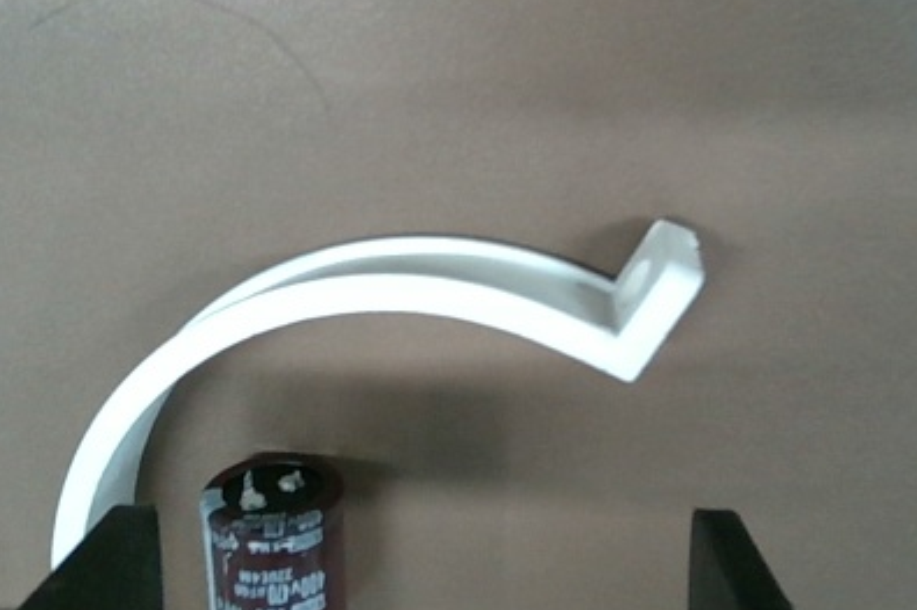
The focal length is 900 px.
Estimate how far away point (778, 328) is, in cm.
18.9
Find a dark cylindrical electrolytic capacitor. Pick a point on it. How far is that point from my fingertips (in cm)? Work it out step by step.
Where the fingertips would meet: at (424, 558), depth ≈ 16.4 cm
Dark cylindrical electrolytic capacitor: at (275, 581), depth ≈ 18.4 cm
Ahead = object depth - fingertip depth = 18.4 - 16.4 = 2.0 cm
Right of the fingertips ≈ -3.2 cm
Down from the fingertips ≈ 1.2 cm
Distance = √(ahead² + right² + down²) = √(2.0² + (-3.2)² + 1.2²) = 4.0 cm
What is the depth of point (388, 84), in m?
0.184
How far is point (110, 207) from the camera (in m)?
0.196
